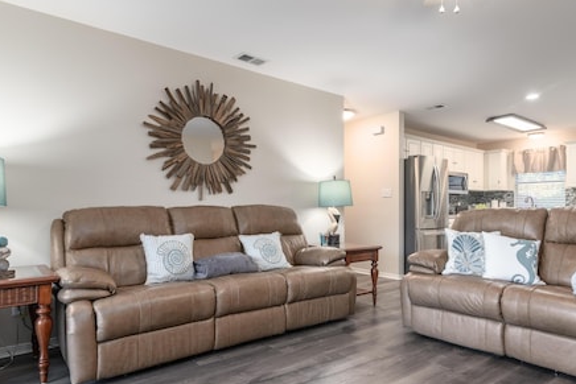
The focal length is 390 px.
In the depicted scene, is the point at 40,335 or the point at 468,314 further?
the point at 468,314

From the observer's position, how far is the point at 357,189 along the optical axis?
20.0 feet

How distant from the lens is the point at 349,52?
3557mm

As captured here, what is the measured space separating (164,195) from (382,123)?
11.4ft

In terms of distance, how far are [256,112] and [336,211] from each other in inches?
60.1

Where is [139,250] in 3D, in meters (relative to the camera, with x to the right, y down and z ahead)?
(-1.14, 0.45, 3.08)

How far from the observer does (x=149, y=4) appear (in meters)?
2.86

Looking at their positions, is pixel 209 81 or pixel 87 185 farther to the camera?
pixel 209 81

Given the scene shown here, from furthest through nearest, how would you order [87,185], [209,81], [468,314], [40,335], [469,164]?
1. [469,164]
2. [209,81]
3. [87,185]
4. [468,314]
5. [40,335]

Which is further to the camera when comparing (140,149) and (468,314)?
(140,149)

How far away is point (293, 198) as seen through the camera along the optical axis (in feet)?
14.8

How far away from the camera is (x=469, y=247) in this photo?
9.78 feet

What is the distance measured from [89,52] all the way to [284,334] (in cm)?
276

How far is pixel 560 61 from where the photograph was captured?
3.68 meters

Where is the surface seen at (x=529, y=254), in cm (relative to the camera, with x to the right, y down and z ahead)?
(175, 45, 278)

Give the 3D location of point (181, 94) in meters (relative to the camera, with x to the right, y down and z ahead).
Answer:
(-0.97, -0.89, 3.70)

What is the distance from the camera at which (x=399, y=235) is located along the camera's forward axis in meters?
5.50

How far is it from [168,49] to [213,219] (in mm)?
1582

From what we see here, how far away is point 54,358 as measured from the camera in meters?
2.78

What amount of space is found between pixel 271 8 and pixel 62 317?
2453 mm

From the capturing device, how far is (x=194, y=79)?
12.4 feet

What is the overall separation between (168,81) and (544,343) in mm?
3546

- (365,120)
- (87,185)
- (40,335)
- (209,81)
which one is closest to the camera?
(40,335)
